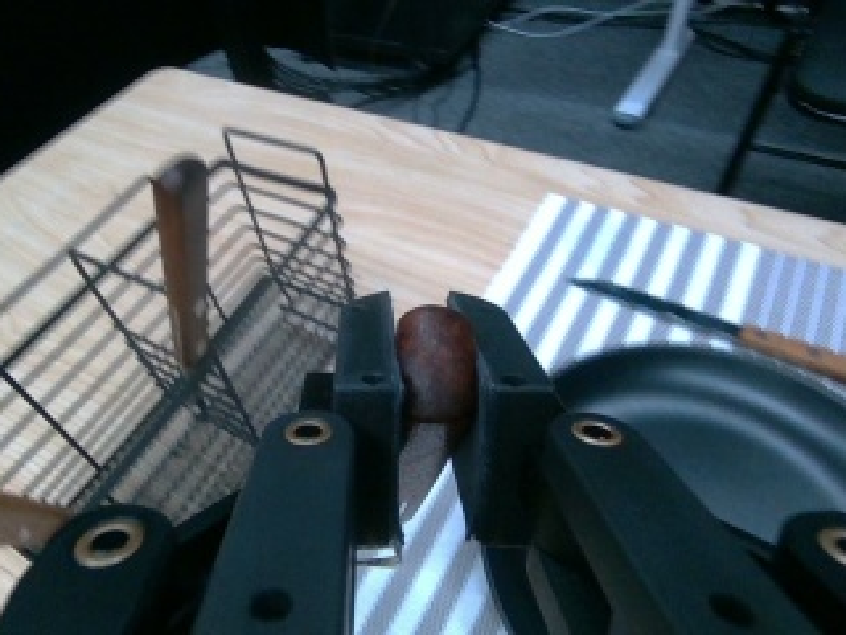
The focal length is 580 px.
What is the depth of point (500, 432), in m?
0.079
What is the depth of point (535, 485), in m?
0.079
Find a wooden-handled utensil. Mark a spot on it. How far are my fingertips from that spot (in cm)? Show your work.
Where the fingertips would meet: pixel (406, 361), depth ≈ 11.2 cm
Wooden-handled utensil: pixel (181, 181), depth ≈ 16.0 cm
Ahead = object depth − fingertip depth = 16.0 − 11.2 = 4.8 cm
Right of the fingertips ≈ -5.9 cm
Down from the fingertips ≈ -4.7 cm
Total distance = √(ahead² + right² + down²) = √(4.8² + (-5.9)² + (-4.7)²) = 8.9 cm
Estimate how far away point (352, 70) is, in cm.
175.9
